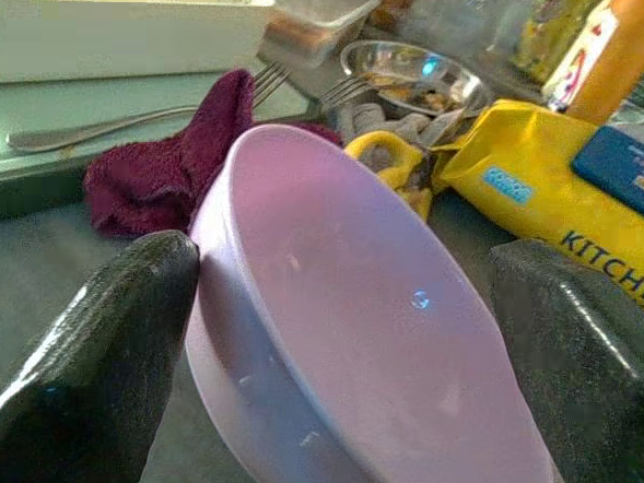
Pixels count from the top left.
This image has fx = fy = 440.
- viewer distance to the bowl at (x=354, y=313): 17 cm
- viewer distance to the point at (x=279, y=369): 8 cm
- the point at (x=540, y=373) distance from viewpoint: 8 cm
- the point at (x=609, y=242) distance from viewpoint: 24 cm
- depth order the point at (x=376, y=143) vs the point at (x=393, y=26) - farther: the point at (x=393, y=26)
